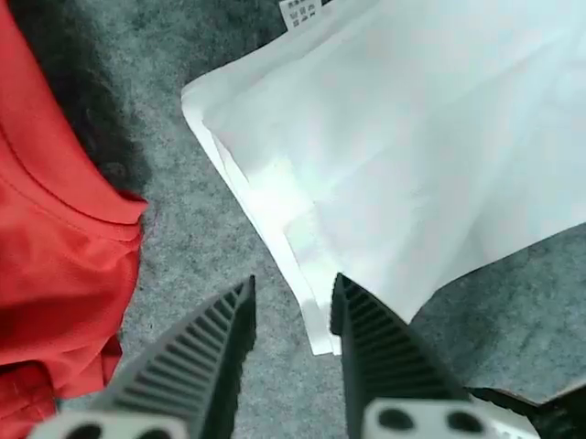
- depth to point 502,87: 156 millimetres
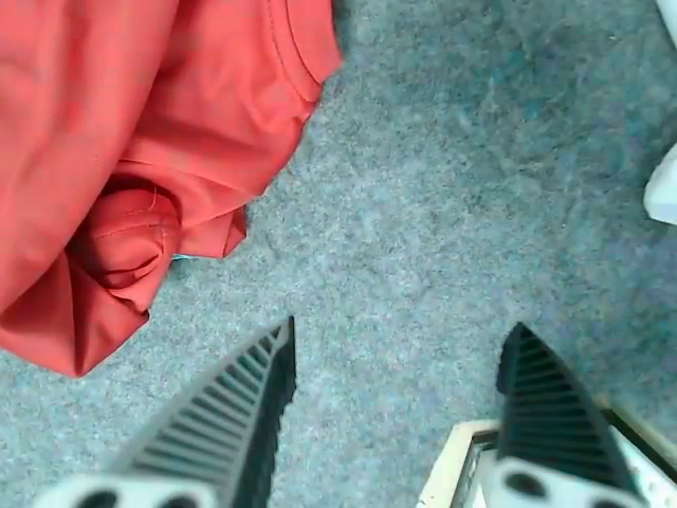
- depth to point 271,66: 164 millimetres
